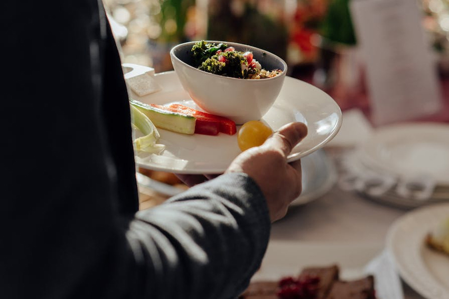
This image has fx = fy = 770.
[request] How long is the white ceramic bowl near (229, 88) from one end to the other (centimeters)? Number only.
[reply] 11.8
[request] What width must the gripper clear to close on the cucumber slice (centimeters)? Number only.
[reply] 2.2
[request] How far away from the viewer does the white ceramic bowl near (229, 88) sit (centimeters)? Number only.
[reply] 85.9
